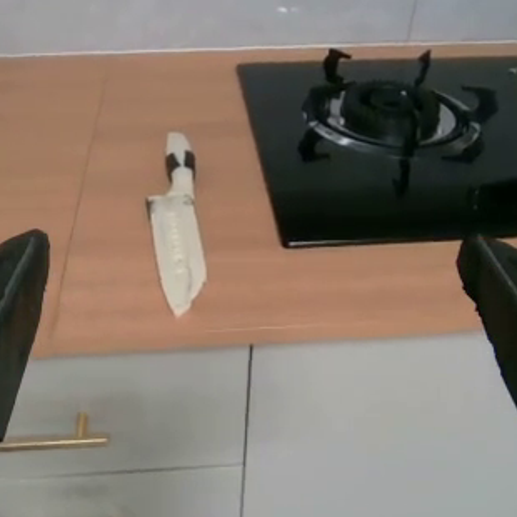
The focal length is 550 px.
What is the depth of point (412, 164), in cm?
57.7
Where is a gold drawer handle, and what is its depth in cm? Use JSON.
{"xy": [80, 441], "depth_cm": 48.9}
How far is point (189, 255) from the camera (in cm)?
45.5
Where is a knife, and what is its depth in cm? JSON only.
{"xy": [170, 209], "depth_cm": 50.1}
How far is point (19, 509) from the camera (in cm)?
62.0
